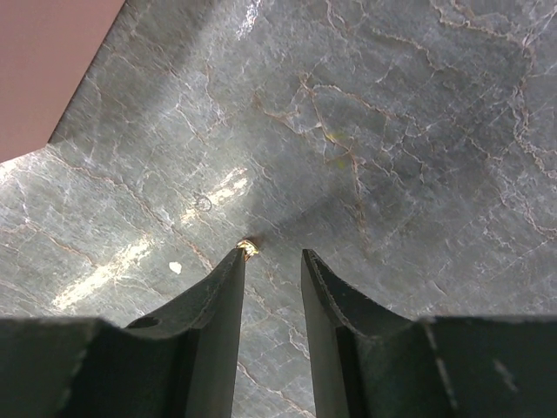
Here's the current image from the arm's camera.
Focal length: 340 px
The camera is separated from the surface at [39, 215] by 170 millimeters.
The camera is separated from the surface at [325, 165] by 146 millimeters.
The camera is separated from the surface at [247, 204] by 157 millimeters.
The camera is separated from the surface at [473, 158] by 139 millimeters.
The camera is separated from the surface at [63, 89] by 131 millimeters.
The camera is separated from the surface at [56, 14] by 98 millimeters.
